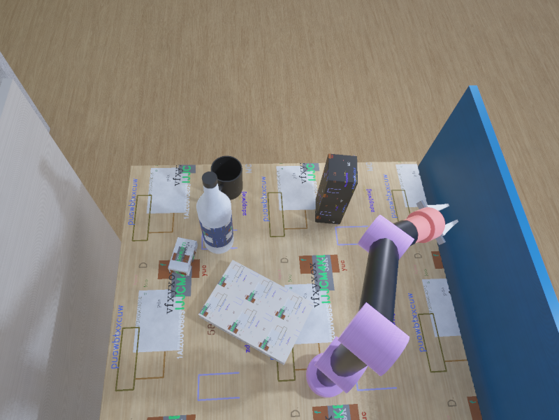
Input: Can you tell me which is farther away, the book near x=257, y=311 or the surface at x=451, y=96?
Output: The surface at x=451, y=96
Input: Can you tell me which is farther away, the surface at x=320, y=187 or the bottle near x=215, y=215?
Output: The surface at x=320, y=187
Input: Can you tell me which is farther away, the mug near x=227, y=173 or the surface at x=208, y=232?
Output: The mug near x=227, y=173
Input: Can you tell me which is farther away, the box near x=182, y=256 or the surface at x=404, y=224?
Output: The box near x=182, y=256
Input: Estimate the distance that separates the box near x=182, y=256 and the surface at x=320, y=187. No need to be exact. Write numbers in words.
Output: Thirty-nine centimetres
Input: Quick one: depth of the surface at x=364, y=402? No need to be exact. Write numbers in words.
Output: Ninety-three centimetres
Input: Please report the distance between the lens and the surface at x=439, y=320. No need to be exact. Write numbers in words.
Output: One hundred three centimetres
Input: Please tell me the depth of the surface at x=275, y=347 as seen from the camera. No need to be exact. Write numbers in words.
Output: Ninety-five centimetres
